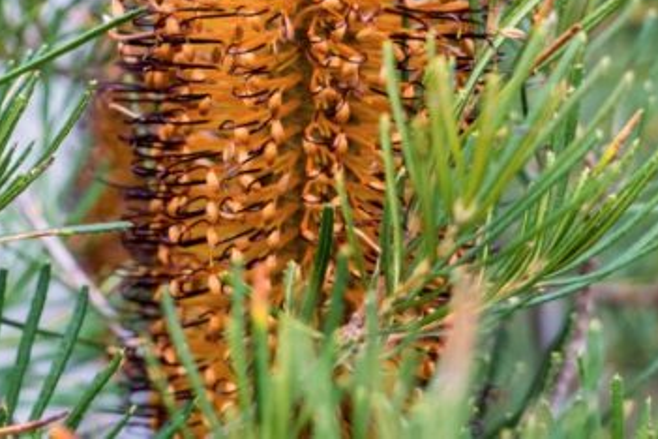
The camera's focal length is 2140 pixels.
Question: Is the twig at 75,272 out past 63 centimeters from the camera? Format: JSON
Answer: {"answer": false}

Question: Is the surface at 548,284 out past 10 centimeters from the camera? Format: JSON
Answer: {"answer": true}

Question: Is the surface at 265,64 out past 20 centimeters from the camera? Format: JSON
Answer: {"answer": true}

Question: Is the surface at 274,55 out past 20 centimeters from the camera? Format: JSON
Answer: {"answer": true}

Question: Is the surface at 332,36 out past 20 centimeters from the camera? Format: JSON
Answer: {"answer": true}

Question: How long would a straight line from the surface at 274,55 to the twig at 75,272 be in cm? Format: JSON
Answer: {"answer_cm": 10.3}

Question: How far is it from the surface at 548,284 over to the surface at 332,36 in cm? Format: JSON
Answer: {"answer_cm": 5.4}

